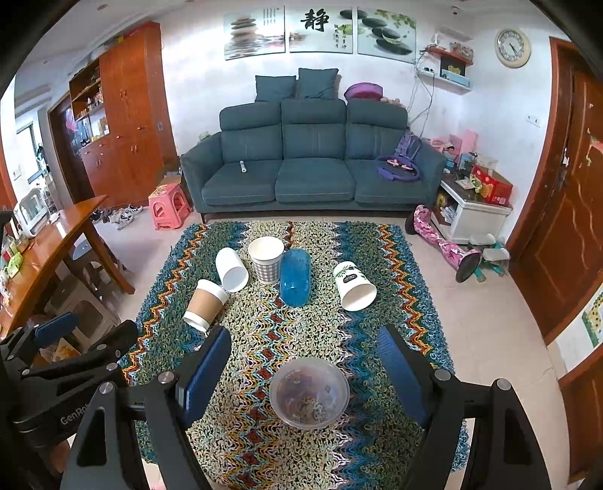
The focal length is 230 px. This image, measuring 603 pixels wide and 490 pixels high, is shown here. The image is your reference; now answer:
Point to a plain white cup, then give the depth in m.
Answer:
[232,270], 0.445 m

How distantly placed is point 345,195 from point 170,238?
1.453 meters

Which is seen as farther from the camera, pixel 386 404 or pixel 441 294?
pixel 441 294

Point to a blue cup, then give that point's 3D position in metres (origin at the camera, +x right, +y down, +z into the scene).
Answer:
[295, 277], at (-0.019, 0.021, 0.429)

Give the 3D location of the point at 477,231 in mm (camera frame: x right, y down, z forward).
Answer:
(1337, -266, 1434)

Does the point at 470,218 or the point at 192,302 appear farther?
the point at 470,218

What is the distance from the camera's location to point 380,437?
0.266 m

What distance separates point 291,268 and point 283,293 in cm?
4.9

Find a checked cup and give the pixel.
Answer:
(266, 259)

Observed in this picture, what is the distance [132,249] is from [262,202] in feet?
4.172

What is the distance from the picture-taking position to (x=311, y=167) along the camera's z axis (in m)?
1.729

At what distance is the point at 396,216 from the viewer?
1680 millimetres

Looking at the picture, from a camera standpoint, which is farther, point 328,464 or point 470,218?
point 470,218

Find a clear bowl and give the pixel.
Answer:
(309, 394)

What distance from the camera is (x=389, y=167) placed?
5.314 feet

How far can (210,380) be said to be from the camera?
0.079 metres

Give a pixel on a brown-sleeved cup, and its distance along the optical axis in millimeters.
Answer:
(205, 304), 395 millimeters

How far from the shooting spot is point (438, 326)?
1.324 feet

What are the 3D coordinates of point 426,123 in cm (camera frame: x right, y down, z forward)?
(122.4, -144.6, 178.8)

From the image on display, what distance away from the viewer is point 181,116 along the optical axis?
5.907 ft

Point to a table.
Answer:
[55, 245]

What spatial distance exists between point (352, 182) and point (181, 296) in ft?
4.588

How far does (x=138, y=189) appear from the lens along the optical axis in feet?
6.656
